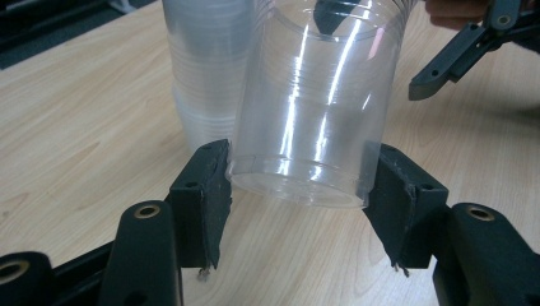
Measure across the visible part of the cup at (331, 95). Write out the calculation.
True size: about 4.6 cm
Edge pixels: (247, 76), (386, 108)
Size in the image = sqrt((386 - 247)^2 + (108 - 76)^2) = 143 px
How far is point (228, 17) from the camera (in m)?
0.144
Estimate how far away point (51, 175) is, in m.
0.256
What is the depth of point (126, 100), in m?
0.324
